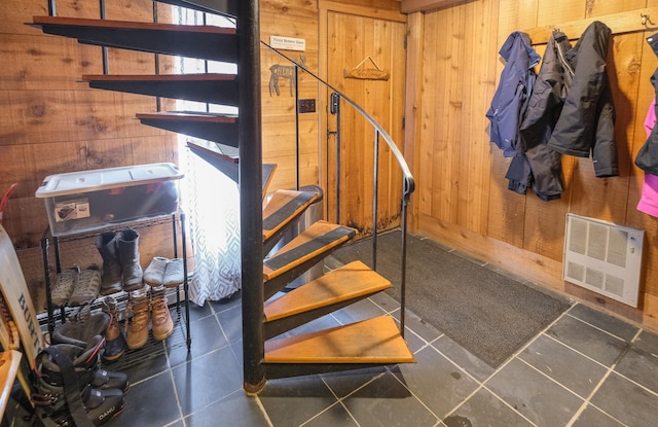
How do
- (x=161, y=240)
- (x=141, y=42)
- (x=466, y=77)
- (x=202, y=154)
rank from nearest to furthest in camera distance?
(x=141, y=42) < (x=202, y=154) < (x=161, y=240) < (x=466, y=77)

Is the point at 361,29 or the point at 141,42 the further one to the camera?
the point at 361,29

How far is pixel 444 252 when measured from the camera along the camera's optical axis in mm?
3436

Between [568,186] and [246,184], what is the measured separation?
212cm

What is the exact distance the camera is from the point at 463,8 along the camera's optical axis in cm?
315

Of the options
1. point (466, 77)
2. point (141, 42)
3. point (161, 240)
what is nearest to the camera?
point (141, 42)

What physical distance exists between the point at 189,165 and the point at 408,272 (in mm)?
1740

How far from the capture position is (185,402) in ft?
5.91

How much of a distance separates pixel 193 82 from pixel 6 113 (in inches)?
42.0

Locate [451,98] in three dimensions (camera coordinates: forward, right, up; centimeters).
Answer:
(335, 102, 96)

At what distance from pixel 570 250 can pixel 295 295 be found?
186 centimetres

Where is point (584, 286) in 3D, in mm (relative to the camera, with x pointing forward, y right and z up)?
(2590, 1638, -468)

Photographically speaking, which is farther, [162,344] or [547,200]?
[547,200]

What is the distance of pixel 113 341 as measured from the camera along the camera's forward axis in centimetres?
203

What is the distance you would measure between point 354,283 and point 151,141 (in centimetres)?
147

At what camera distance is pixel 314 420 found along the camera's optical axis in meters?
1.71

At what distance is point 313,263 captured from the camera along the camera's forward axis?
204cm

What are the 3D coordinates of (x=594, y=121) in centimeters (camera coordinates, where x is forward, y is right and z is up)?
(228, 150, 52)

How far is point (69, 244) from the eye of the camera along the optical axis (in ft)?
7.45

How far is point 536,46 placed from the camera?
2.66 meters

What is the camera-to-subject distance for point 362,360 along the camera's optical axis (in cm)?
184

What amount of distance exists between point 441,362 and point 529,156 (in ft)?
4.81
